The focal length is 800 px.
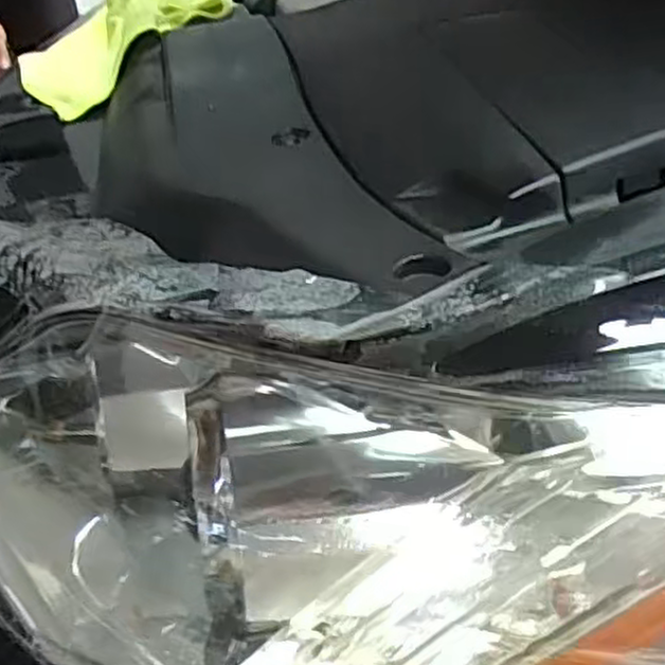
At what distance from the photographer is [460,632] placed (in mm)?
303

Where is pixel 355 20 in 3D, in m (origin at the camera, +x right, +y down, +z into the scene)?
(0.021, -0.284, 0.745)

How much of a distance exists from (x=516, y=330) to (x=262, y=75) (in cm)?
44.7

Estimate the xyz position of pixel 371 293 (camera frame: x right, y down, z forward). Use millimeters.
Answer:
(19, -19, 387)

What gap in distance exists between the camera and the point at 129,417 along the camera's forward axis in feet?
1.54

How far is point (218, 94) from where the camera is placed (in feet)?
2.22

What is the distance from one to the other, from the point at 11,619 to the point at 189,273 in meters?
0.21

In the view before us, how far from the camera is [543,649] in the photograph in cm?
28.5

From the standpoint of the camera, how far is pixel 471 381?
0.31m

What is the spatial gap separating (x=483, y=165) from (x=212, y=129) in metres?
0.24

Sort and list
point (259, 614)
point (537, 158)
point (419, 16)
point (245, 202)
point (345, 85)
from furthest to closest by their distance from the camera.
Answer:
1. point (419, 16)
2. point (345, 85)
3. point (245, 202)
4. point (537, 158)
5. point (259, 614)

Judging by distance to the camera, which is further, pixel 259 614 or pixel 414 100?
pixel 414 100

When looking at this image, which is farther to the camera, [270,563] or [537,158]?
[537,158]

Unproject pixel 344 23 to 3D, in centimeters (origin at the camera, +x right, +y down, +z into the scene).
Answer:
(1.2, -28.1, 74.4)

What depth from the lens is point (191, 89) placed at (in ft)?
2.30

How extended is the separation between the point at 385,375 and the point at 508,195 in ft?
0.54

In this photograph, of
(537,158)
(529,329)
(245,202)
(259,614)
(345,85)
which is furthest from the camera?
(345,85)

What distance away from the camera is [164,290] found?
465 mm

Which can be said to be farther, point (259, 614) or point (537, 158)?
point (537, 158)

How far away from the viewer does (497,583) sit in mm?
301

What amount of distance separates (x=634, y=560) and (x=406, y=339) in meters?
0.13

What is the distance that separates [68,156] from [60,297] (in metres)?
0.31

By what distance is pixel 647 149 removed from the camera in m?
0.45
